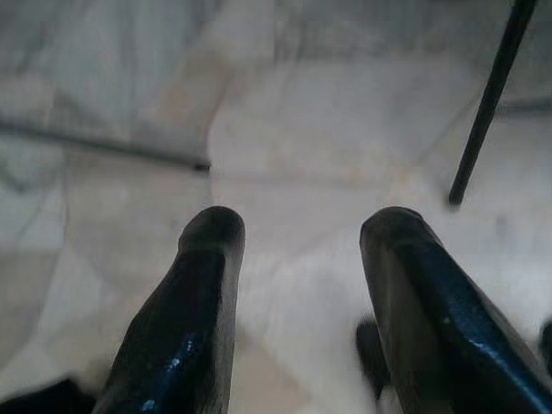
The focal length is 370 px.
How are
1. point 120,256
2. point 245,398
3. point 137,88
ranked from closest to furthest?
point 245,398 → point 120,256 → point 137,88

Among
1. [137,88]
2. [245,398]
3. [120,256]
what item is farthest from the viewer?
[137,88]

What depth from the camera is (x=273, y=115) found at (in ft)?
2.343

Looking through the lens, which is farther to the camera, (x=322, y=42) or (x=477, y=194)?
(x=322, y=42)

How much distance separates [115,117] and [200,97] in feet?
0.618

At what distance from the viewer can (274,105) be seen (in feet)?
2.366

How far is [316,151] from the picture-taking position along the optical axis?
67.5 centimetres

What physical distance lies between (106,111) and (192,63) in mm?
211

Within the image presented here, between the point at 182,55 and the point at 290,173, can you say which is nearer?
the point at 290,173

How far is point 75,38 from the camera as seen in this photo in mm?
815

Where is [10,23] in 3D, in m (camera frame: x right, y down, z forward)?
(-0.612, -0.425, 0.845)

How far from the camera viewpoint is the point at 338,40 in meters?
0.766

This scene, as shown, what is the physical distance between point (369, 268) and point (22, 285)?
33.72 inches

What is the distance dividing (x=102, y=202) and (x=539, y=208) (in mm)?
798

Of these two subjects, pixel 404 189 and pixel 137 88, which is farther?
pixel 137 88

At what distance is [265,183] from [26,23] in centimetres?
69.0

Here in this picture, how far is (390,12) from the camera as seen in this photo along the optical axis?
0.796 meters

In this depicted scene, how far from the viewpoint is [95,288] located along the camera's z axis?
700mm

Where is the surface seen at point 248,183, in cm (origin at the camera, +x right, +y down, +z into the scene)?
(-5.0, -4.2, 68.1)

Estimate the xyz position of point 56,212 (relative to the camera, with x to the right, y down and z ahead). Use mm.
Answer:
(-457, 13, 757)

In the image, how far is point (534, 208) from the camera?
0.605 meters

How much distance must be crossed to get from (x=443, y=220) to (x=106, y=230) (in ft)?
2.062

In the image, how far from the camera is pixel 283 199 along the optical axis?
66.3cm
